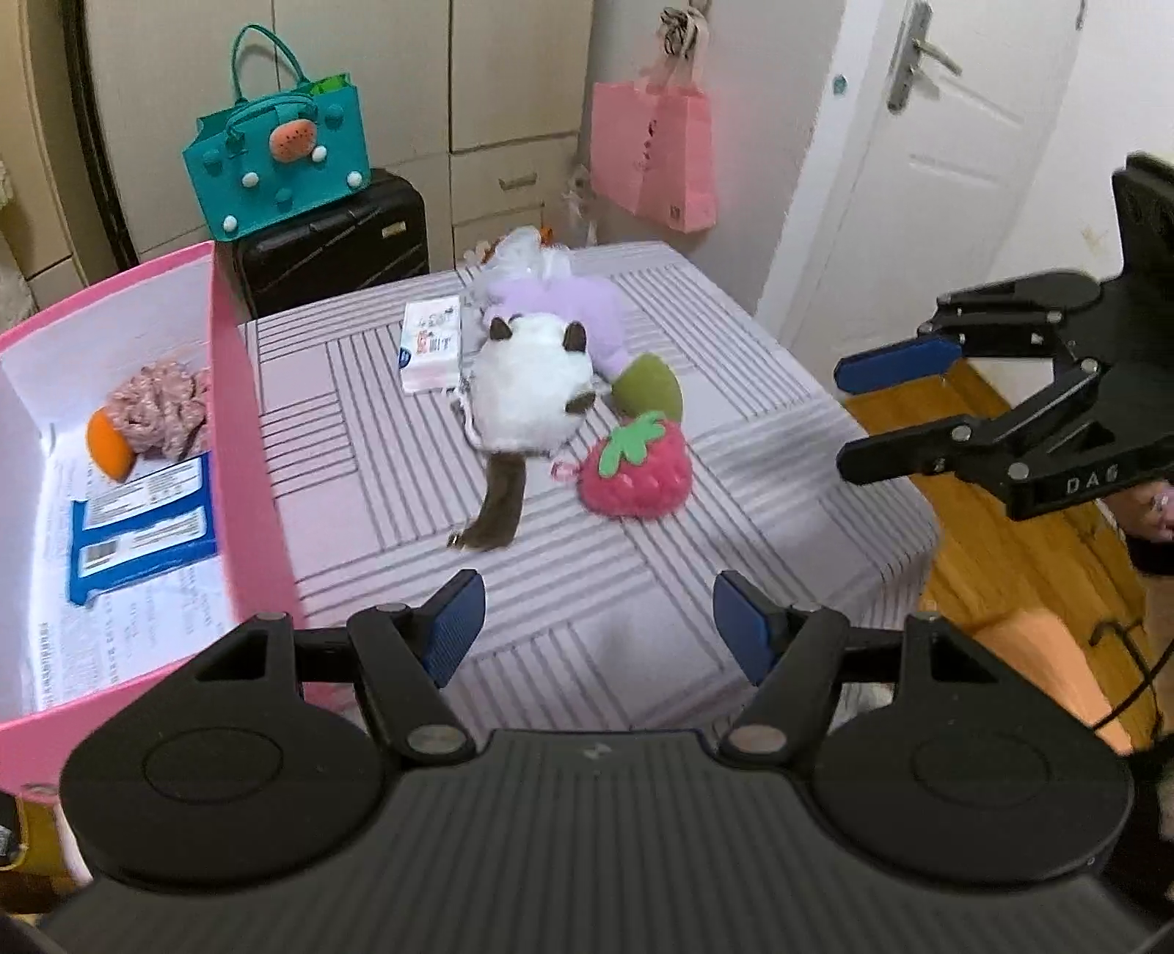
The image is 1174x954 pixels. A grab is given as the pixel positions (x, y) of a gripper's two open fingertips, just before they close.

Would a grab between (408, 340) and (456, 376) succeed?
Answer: No

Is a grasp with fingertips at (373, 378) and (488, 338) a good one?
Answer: No

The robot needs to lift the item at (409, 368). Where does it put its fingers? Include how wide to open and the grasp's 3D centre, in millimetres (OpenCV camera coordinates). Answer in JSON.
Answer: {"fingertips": [[394, 349], [471, 343]], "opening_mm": 57, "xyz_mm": [-116, -78, 380]}

